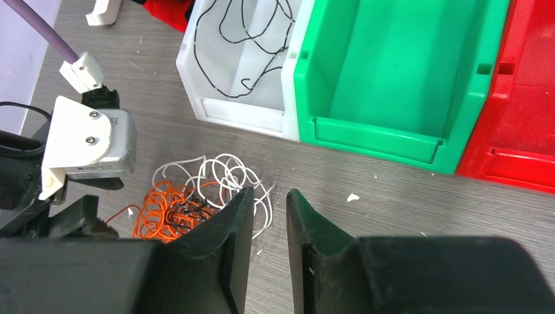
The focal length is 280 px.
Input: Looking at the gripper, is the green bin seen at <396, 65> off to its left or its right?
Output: Right.
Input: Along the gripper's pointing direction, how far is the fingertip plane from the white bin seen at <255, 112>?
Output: 11.7 centimeters.
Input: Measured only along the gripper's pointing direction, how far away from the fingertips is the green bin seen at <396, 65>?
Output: 14.7 centimeters.
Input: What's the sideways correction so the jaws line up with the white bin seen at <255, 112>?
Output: 1.3 centimeters left.
